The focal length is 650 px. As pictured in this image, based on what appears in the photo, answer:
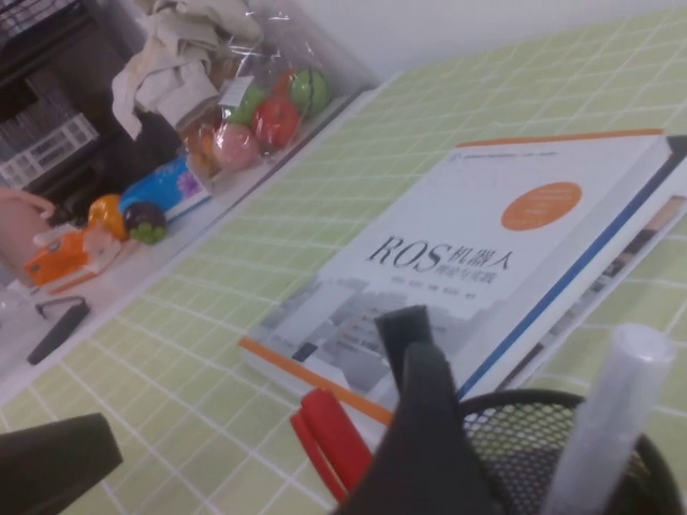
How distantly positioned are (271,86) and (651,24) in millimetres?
691

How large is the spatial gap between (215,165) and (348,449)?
3.405ft

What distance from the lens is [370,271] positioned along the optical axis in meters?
0.46

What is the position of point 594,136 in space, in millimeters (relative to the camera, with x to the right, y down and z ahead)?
(180, -89, 453)

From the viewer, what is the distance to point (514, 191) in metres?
0.45

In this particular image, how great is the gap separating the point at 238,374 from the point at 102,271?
23.37 inches

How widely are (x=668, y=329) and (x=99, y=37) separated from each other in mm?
1940

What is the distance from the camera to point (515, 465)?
8.46 inches

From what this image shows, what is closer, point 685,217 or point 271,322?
point 685,217

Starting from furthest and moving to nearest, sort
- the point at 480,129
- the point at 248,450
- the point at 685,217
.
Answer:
the point at 480,129
the point at 248,450
the point at 685,217

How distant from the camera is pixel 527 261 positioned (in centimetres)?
37.4

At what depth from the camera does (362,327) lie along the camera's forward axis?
40.6cm

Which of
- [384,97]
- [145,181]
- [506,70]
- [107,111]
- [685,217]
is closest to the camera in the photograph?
[685,217]

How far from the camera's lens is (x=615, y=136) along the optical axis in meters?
0.44

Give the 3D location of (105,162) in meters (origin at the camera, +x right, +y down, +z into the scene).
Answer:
(-0.778, -0.349, 2.219)

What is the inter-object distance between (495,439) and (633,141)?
11.17 inches

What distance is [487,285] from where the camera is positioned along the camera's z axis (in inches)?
14.75

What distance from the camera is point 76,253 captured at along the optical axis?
103.1 cm

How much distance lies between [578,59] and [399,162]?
0.21 meters

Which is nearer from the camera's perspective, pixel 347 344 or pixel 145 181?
pixel 347 344

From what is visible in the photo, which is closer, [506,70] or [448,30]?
[506,70]

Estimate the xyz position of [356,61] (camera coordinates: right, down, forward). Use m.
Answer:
(0.039, -0.361, 1.153)

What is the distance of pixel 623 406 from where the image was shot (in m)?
0.16
